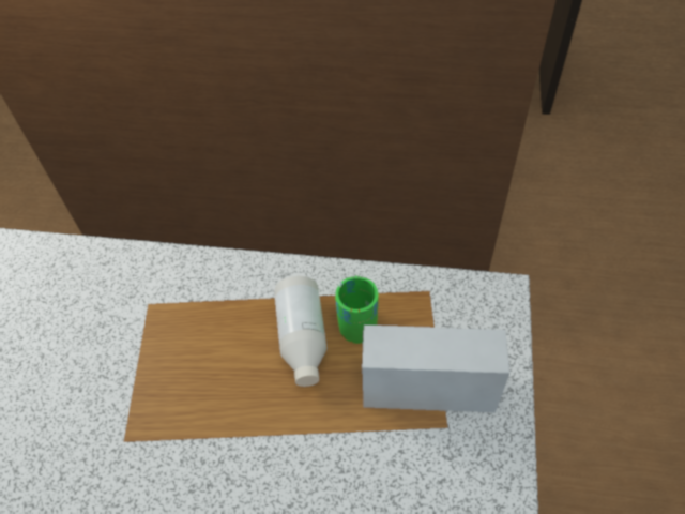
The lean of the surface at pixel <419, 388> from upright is 0 degrees.
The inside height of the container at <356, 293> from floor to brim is 8.0 centimetres.
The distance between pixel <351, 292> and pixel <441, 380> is 18.3 centimetres.
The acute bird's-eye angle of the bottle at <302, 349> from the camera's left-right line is 82 degrees.
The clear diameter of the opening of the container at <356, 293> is 4.8 centimetres.
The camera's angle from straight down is 37 degrees.
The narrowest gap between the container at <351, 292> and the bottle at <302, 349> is 2.0 centimetres.
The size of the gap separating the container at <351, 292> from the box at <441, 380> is 3.6 centimetres.
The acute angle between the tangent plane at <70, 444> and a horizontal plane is 0 degrees.
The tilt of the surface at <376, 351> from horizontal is 0 degrees.
